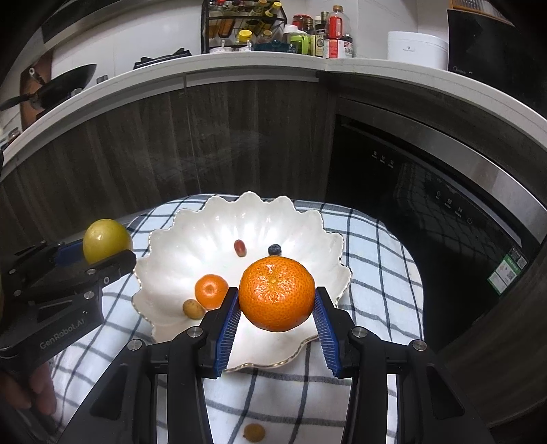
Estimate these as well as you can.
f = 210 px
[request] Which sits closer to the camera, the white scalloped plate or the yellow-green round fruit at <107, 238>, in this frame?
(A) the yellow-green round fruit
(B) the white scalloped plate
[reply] (A)
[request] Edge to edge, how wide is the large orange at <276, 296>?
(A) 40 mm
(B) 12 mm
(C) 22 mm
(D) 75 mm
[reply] (A)
